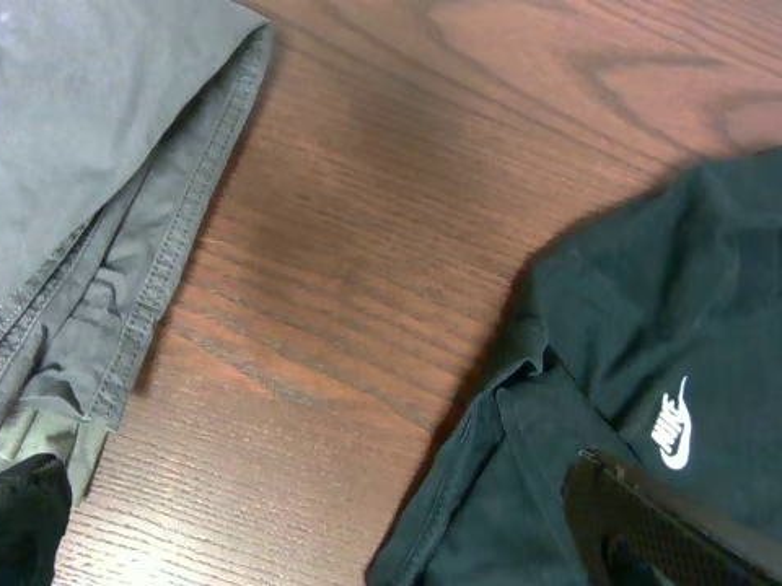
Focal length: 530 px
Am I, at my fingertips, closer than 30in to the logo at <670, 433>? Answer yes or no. yes
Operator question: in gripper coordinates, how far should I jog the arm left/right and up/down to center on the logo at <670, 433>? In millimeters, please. 193mm right / 124mm down
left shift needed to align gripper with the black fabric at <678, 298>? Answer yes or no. no
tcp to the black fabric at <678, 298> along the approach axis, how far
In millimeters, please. 195mm
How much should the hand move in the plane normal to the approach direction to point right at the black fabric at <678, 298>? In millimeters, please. 203mm right / 61mm down
